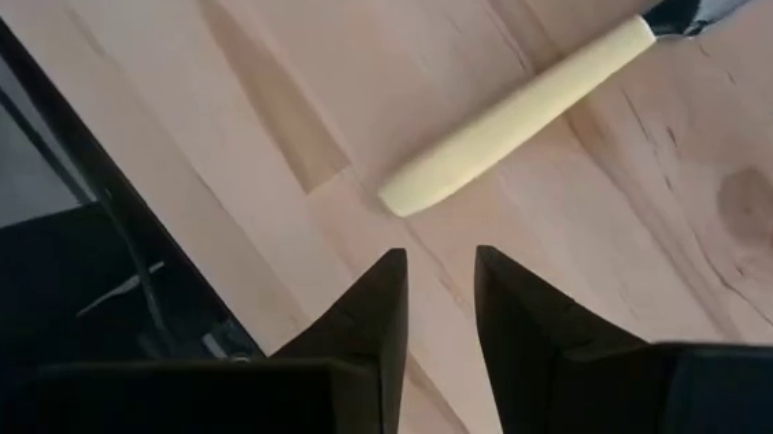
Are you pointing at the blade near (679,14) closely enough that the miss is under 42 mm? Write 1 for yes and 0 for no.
0
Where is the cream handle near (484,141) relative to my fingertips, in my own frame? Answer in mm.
right: 23 mm, up: 14 mm, forward: 67 mm
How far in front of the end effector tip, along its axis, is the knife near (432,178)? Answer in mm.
76 mm
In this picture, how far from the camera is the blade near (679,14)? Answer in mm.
130 mm
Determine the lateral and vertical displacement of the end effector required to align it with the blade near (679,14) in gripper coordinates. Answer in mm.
right: 73 mm, up: 59 mm
